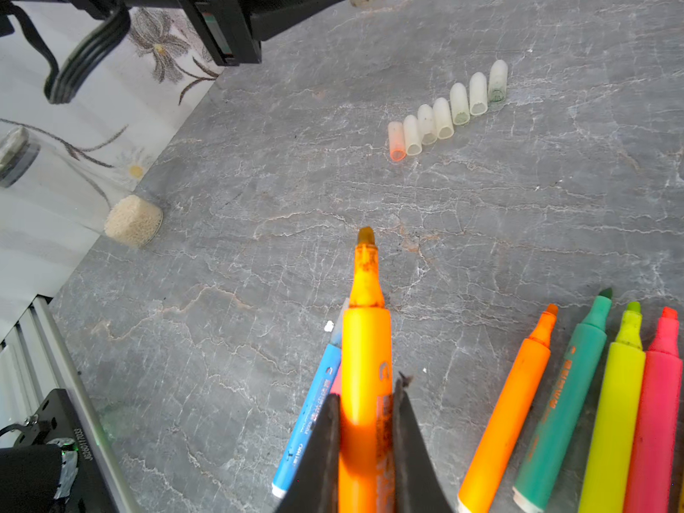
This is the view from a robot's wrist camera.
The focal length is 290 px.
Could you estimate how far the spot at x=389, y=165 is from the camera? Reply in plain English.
Roughly 28.3 cm.
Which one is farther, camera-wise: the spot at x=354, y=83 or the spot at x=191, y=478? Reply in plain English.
the spot at x=354, y=83
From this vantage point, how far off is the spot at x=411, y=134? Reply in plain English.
Somewhere near 26.8 cm.
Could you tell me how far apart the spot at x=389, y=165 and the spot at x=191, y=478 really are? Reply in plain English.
Approximately 30.8 cm.
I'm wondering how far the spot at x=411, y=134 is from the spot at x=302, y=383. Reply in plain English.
I'd say 22.7 cm.
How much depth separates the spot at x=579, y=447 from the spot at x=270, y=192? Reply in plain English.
20.0 cm behind.
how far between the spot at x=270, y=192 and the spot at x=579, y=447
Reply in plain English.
Just about 33.6 cm.
